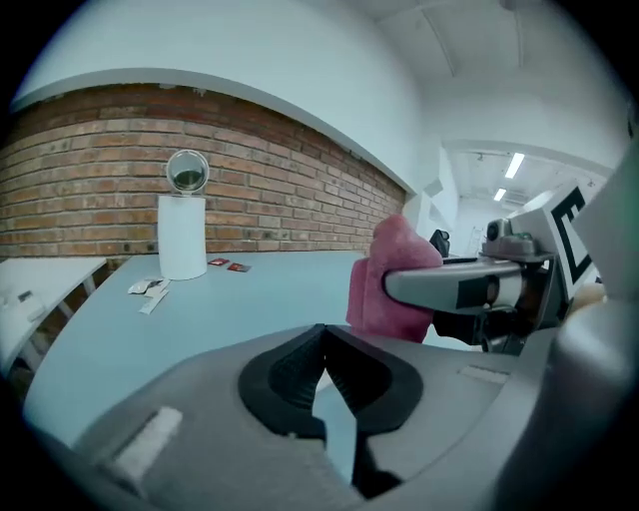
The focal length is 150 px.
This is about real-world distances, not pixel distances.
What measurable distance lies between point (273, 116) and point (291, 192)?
0.385m

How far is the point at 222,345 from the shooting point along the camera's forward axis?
7.09 inches

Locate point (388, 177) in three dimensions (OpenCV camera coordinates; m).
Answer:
(0.611, -0.688, 1.252)

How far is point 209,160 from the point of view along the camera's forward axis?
453 mm

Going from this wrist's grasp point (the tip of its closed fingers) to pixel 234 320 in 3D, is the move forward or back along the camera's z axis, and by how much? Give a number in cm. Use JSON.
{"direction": "forward", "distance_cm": 12.9}

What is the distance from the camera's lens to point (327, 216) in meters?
0.906

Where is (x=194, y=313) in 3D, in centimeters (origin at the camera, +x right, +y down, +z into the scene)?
(-24.4, 12.0, 22.1)

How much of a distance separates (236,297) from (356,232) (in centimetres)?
97.1

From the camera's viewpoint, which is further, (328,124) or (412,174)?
(412,174)

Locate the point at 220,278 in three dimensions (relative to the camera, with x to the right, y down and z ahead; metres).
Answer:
(-0.289, 0.079, 0.372)

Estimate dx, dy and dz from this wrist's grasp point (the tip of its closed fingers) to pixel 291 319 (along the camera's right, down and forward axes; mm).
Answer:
(-71, 83, 168)

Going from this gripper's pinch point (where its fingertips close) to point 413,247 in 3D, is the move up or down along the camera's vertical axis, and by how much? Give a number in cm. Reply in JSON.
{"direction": "up", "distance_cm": 5.7}

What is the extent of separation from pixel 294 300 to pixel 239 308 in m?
0.126

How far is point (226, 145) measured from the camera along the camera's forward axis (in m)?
0.474

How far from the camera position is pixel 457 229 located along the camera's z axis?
343.4 cm

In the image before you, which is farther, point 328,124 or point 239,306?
point 328,124

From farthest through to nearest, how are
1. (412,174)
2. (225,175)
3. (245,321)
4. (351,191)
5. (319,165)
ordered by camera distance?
(412,174) → (351,191) → (319,165) → (225,175) → (245,321)

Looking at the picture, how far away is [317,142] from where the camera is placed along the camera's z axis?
2.395ft

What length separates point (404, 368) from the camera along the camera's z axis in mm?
51

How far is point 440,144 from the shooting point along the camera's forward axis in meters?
1.242

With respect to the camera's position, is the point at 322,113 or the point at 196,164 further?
the point at 322,113

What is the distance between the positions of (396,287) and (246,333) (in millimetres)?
242

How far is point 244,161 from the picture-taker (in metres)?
0.540

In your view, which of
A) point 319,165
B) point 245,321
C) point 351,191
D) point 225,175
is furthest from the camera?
point 351,191

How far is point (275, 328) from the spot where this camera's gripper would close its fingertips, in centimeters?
18.6

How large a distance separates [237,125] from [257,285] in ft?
2.158

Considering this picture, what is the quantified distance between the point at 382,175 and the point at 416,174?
1.859 feet
